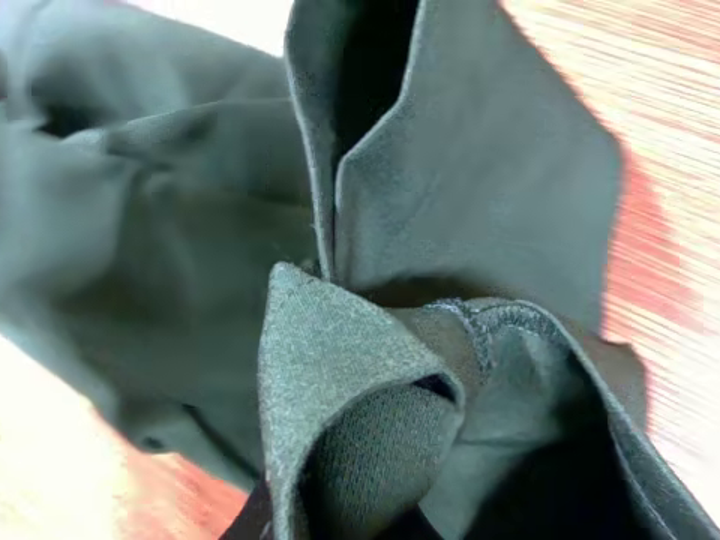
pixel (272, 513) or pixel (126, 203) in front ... Pixel (272, 513).
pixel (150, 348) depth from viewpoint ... 0.22 metres.
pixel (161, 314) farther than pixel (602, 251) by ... 0.03 metres.
